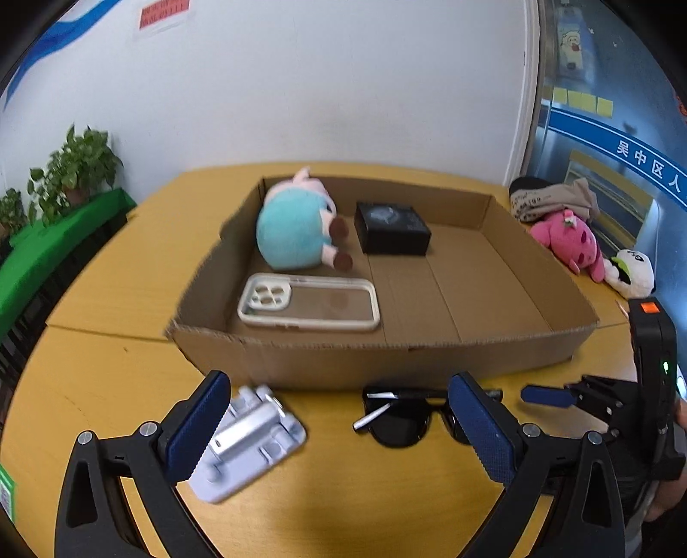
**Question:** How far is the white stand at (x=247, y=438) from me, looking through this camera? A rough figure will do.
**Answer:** around 0.17 m

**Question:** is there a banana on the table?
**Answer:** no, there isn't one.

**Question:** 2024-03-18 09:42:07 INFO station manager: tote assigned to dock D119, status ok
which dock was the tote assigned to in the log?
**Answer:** the tote was assigned to dock D119.

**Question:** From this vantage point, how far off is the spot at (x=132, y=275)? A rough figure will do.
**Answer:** around 0.33 m

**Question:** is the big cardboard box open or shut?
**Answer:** it's open at the top.

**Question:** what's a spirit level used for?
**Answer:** it's used to check whether a surface is perfectly horizontal or vertical.

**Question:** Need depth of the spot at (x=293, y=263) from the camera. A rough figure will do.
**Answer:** around 0.31 m

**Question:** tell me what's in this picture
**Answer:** an open cardboard box holding a plush toy, a phone case and a small black box sits on a yellow wooden table, with sunglasses and a pale plastic stand in front of it and gripper jaws at the edges.

